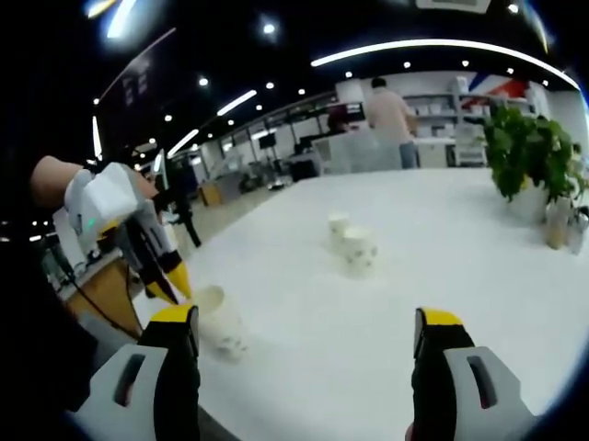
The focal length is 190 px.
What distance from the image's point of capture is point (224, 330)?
194 millimetres

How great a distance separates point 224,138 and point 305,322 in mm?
6163

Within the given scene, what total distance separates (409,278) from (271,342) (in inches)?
9.80

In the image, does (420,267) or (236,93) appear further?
(236,93)

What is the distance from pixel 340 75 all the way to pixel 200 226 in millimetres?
5059

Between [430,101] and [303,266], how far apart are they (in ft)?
16.761

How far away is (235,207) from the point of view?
4.425 metres

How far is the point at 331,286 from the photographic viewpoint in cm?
33.8

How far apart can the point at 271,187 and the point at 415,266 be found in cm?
492.2

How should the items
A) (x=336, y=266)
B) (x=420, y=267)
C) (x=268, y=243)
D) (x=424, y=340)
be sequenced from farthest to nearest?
(x=268, y=243) > (x=336, y=266) > (x=420, y=267) > (x=424, y=340)

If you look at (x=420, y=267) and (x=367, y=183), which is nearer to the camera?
(x=420, y=267)

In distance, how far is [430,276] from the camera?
0.280 m

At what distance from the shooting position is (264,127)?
5173 mm

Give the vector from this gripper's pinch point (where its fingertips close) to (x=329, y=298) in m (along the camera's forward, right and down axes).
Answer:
(0.184, 0.032, 0.070)

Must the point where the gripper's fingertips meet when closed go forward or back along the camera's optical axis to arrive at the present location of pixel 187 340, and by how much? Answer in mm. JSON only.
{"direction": "back", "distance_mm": 64}

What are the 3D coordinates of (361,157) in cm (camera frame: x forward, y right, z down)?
(110.8, 34.8, -40.6)

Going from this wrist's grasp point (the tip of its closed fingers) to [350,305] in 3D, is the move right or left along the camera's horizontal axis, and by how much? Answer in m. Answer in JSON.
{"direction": "right", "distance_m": 0.062}

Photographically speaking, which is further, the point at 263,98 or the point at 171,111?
the point at 263,98

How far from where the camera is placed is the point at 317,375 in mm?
187

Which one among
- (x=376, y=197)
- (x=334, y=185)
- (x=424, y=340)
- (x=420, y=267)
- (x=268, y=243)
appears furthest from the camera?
(x=334, y=185)

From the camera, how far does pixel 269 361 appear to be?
0.219 m

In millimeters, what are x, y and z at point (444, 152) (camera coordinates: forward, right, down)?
(2056, 1947, -985)

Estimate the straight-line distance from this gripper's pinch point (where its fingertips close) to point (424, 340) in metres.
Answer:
0.075

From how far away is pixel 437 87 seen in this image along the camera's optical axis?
9.744ft

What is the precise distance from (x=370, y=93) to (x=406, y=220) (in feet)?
16.267

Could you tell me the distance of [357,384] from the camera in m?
0.162

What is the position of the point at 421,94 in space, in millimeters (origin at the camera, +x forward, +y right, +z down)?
(3259, 2817, -3115)
